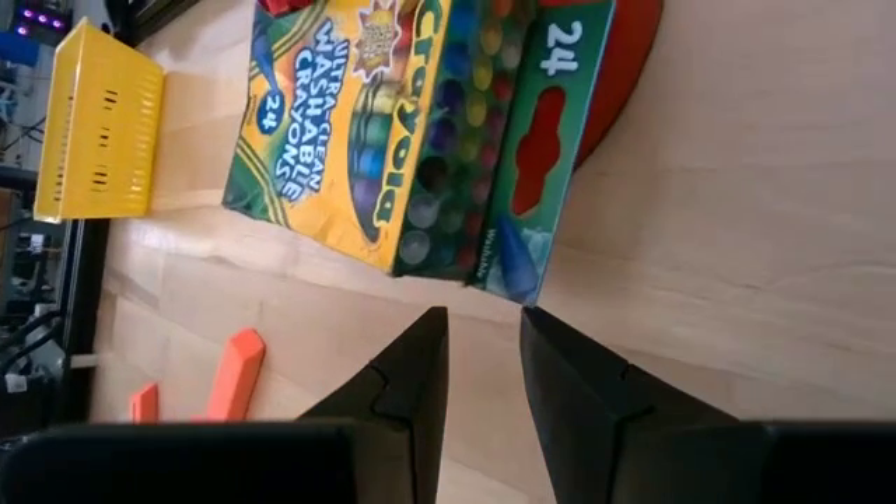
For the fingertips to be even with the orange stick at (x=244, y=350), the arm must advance 4.1 inches.
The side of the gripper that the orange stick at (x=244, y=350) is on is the left.
